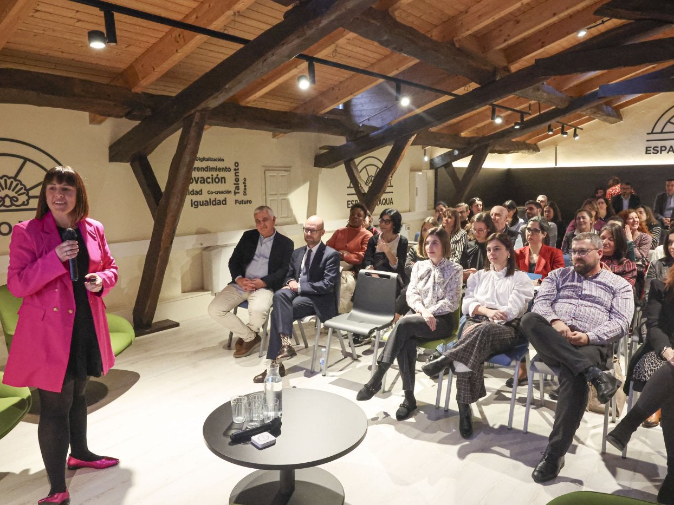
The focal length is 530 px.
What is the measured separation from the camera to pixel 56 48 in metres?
4.49

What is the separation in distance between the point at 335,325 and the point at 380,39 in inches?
105

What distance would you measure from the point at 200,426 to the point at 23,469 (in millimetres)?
978

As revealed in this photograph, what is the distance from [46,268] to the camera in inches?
90.8

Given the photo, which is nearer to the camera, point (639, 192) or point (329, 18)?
point (329, 18)

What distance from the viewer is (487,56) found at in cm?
644

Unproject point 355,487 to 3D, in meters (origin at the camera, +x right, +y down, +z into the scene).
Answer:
(0.09, 1.21, 2.72)

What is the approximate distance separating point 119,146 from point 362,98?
3681 mm

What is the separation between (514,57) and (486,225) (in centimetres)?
303

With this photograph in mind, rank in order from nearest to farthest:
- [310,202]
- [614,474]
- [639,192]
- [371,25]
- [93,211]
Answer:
[614,474] < [371,25] < [93,211] < [310,202] < [639,192]

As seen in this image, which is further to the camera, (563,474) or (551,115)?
(551,115)

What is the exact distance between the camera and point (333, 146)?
810cm

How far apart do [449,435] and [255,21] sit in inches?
152

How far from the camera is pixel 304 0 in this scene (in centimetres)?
412

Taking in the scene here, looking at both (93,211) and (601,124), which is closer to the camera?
(93,211)

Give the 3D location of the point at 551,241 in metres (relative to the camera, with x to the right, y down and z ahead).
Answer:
(2.60, -0.14, 6.37)

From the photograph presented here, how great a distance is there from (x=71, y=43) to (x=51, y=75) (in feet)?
1.08

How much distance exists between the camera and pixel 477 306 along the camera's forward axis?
3.52m

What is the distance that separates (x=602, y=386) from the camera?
278 centimetres

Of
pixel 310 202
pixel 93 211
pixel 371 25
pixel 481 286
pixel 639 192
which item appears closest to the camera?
pixel 481 286

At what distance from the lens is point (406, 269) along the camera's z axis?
4.75 m

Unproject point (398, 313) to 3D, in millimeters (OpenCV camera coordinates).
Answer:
(489, 487, 4198)

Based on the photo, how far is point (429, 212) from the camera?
11196mm
